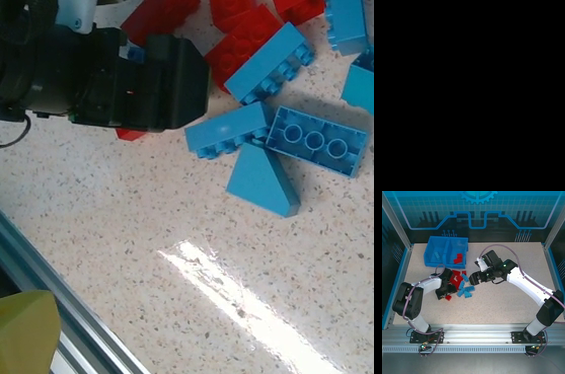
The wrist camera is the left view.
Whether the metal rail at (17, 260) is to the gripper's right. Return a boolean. False
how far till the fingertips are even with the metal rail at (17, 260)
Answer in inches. The approach depth from the fingertips to the metal rail at (17, 260) is about 9.9 in.
